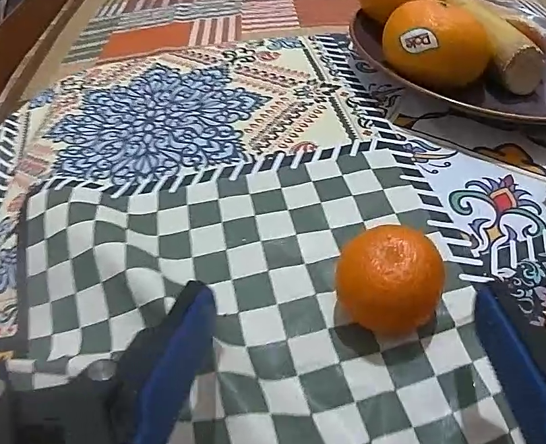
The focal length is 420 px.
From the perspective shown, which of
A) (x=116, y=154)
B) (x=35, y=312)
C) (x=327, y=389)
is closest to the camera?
(x=327, y=389)

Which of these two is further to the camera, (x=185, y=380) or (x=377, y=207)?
(x=377, y=207)

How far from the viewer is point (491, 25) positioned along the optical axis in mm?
213

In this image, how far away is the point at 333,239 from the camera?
17.1 centimetres

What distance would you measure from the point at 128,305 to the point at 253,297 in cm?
4.8

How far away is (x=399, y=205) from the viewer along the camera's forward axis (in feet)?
0.589

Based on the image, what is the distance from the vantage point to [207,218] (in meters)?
0.185

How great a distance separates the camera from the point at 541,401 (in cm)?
6.3

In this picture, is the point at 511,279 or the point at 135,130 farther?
the point at 135,130

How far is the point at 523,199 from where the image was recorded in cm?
17.4

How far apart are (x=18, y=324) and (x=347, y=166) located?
0.173m

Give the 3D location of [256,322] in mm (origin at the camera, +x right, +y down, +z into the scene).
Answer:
(-7, 37, 150)

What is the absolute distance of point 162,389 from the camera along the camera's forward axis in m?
0.080

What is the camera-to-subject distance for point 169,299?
0.143 m

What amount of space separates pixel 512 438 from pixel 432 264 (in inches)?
2.66

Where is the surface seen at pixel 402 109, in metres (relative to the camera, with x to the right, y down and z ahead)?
(0.075, -0.066, 0.228)

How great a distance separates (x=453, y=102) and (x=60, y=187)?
0.203 metres

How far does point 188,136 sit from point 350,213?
0.340 feet

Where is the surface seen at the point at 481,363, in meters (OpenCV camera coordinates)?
(0.071, 0.052, 0.127)

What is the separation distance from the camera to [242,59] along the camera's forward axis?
0.281 m

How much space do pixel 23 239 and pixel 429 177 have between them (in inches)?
7.91

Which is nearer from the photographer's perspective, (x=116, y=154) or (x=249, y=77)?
(x=116, y=154)

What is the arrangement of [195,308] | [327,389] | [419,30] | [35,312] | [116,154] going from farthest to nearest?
[116,154] > [419,30] > [35,312] > [327,389] > [195,308]
